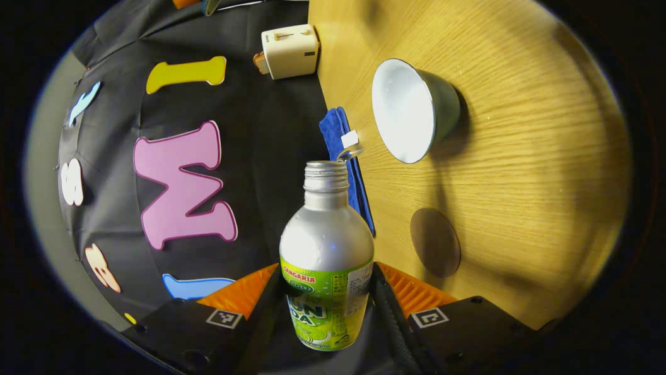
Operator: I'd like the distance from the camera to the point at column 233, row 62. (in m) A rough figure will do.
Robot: Approx. 0.47 metres.
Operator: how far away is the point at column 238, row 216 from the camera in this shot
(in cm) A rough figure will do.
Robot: Approx. 47 centimetres.
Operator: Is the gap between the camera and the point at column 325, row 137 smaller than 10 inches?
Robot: No.
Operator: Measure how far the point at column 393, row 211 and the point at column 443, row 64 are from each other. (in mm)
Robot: Approx. 239 millimetres.
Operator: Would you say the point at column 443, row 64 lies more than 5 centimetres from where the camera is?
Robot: Yes.
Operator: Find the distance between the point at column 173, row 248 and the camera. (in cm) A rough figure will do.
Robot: Approx. 40 centimetres.
